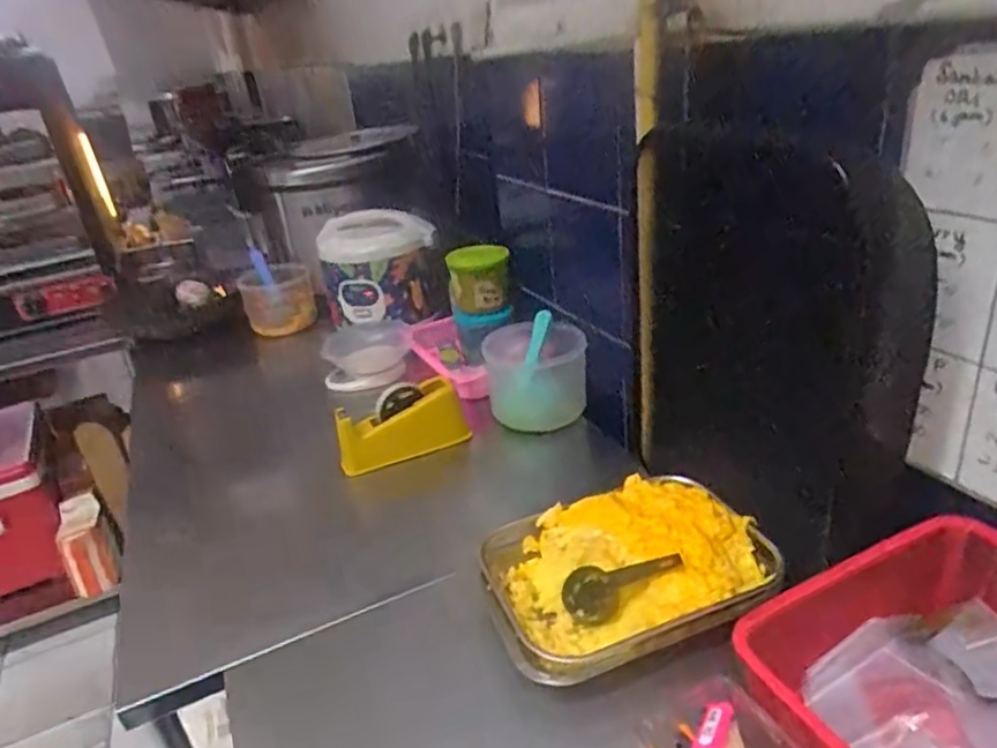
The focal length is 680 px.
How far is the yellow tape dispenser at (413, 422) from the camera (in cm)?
106.5
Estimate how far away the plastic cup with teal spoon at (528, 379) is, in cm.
113.3
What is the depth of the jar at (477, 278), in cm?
128.2
